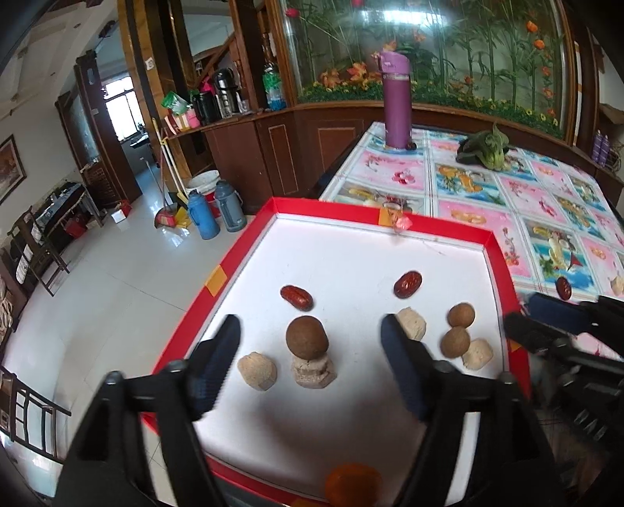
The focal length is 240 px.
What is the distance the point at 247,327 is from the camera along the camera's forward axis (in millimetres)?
186

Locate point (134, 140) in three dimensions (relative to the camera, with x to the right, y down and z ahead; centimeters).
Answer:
(-321.5, -213.3, 313.8)

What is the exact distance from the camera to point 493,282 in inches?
7.37

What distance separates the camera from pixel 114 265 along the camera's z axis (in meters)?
1.639

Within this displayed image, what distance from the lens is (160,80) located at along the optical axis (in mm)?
1163

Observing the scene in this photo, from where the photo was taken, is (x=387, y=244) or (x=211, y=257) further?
(x=211, y=257)

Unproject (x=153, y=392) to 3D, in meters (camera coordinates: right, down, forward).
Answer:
(-0.051, 0.045, 0.057)

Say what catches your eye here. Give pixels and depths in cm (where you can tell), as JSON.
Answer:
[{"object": "red-rimmed white tray", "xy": [249, 249], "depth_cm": 24.3}, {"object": "beige ball", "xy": [257, 370], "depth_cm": 14.5}, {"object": "orange", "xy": [353, 484]}, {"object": "beige cube", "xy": [411, 327]}, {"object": "beige chunk", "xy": [312, 374], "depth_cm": 13.4}, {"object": "brown round fruit", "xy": [306, 337], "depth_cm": 12.1}]

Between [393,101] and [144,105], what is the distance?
2044 mm

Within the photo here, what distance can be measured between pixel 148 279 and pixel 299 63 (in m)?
1.735

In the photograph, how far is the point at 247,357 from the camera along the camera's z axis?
15.1cm

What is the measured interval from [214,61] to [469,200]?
1.992m

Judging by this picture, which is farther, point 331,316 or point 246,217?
point 246,217

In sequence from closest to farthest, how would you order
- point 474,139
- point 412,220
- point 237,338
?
point 237,338 → point 412,220 → point 474,139

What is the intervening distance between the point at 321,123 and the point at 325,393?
1411mm

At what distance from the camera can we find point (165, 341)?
1059 mm

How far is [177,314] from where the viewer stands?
1.189m

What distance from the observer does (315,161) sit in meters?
1.450
